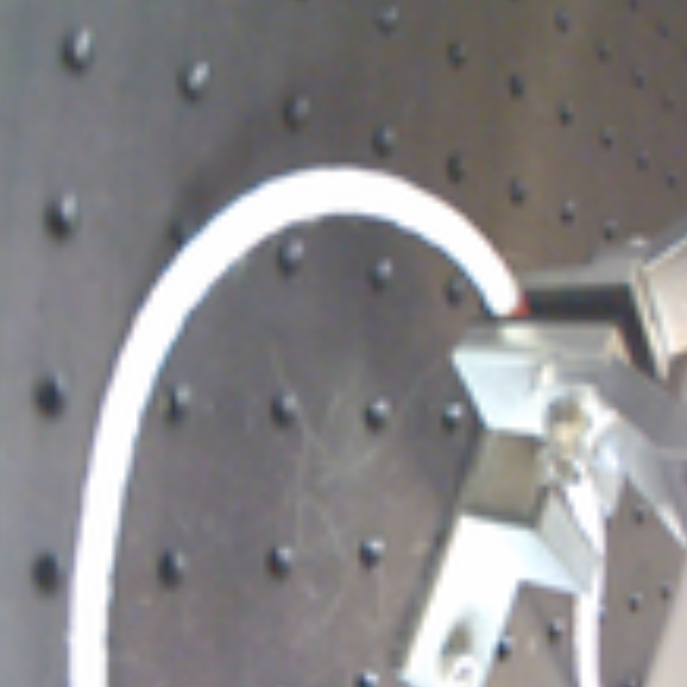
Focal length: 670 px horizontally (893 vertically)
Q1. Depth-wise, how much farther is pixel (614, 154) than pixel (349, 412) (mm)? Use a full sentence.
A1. Behind pixel (349, 412), at a greater camera distance, sits pixel (614, 154), by 70 mm.

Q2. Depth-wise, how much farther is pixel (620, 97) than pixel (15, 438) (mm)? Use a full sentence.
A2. Behind pixel (15, 438), at a greater camera distance, sits pixel (620, 97), by 119 mm.

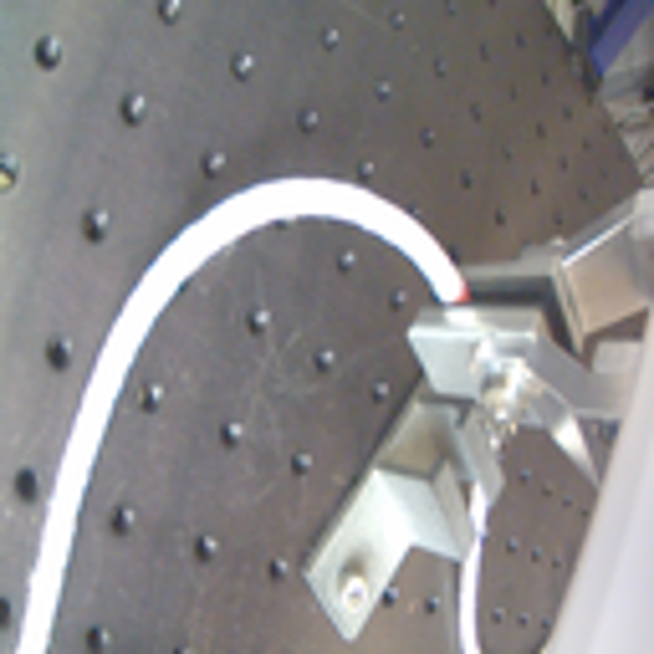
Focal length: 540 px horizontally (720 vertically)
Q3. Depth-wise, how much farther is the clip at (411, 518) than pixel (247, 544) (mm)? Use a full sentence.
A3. Behind pixel (247, 544), at a greater camera distance, sits the clip at (411, 518), by 27 mm.

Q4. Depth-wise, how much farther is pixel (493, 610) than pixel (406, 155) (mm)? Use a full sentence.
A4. Behind pixel (406, 155), at a greater camera distance, sits pixel (493, 610), by 30 mm.

